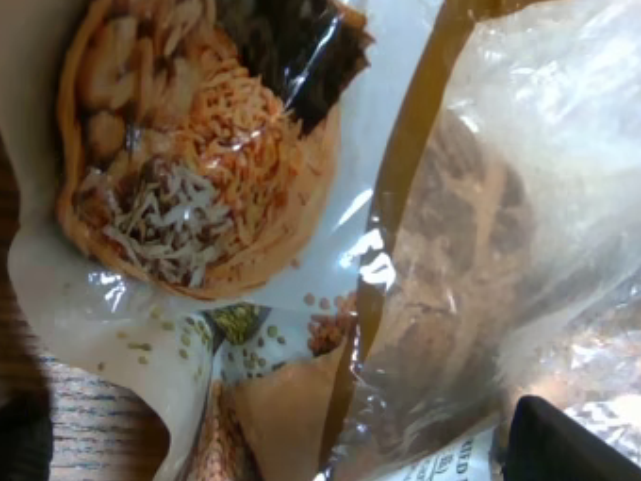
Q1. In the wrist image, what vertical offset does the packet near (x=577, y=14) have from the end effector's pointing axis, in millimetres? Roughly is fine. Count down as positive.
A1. -60

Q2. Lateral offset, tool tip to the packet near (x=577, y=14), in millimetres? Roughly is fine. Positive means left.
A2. -45

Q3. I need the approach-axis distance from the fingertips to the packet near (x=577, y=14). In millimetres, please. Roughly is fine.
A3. 19

